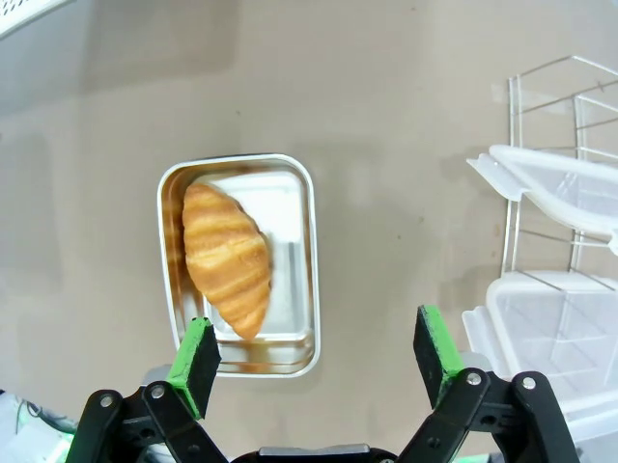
* **the golden croissant span across:** 7.1 cm.
* **the golden croissant long side:** 12.1 cm.
* **the golden croissant depth from viewpoint:** 27.7 cm.
